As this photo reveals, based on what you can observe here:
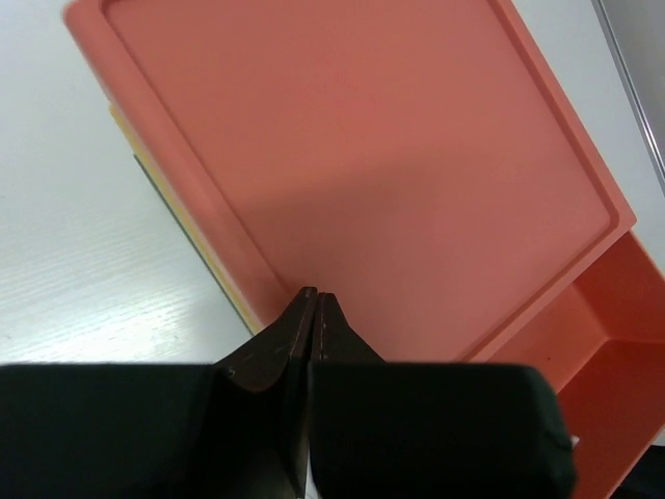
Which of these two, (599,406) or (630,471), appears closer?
(630,471)

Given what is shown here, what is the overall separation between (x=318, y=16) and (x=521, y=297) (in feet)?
0.474

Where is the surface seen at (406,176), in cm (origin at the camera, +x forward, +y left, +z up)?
(16.6, -3.0, 3.1)

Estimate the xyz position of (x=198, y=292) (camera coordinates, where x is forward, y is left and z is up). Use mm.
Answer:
(349, 114, -34)

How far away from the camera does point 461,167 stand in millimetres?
175

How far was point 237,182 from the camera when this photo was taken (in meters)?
0.147

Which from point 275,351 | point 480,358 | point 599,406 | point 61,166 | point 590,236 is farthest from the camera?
point 61,166

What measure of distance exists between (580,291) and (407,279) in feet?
0.598

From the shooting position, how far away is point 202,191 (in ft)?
0.464

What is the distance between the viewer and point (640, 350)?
0.258 meters

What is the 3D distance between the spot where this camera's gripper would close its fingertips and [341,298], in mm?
11

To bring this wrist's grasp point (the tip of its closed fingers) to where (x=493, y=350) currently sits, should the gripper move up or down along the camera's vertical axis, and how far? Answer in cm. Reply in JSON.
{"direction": "down", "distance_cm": 2.4}

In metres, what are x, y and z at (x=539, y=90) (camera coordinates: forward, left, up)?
(0.191, -0.098, 0.076)

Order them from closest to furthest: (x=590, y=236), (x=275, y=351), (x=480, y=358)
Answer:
(x=275, y=351)
(x=480, y=358)
(x=590, y=236)

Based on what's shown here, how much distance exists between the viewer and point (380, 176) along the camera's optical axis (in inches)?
6.42

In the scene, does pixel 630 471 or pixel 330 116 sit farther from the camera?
pixel 630 471

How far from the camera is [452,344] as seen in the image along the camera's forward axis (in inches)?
6.56

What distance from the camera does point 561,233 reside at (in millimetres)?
188

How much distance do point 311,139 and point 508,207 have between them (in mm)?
93

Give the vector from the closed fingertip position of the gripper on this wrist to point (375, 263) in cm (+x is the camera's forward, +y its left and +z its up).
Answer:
(1.0, -2.3, 1.3)

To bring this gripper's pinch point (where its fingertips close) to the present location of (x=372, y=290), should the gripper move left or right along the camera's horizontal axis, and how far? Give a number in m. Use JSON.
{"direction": "right", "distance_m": 0.022}

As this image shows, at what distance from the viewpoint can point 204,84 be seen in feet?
0.476

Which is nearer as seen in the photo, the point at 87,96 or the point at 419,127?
the point at 419,127

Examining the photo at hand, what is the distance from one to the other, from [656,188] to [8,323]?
71.7cm

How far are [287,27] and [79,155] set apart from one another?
261mm

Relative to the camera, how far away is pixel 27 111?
1.067 ft

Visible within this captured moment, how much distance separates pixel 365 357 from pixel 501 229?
0.119 metres
